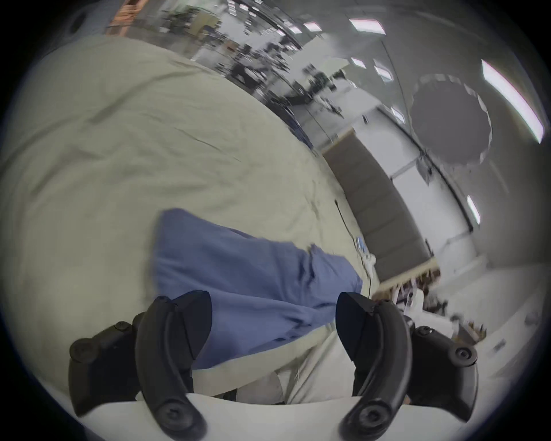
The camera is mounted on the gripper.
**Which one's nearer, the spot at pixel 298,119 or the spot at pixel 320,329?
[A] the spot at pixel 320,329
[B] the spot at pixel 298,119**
[A] the spot at pixel 320,329

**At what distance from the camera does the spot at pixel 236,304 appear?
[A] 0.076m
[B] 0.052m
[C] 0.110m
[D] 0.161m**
[D] 0.161m

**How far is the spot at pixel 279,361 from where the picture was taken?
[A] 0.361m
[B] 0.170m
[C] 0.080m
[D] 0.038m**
[B] 0.170m

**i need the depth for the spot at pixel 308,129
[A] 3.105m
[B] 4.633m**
[A] 3.105m

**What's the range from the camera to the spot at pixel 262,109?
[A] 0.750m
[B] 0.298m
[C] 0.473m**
[A] 0.750m

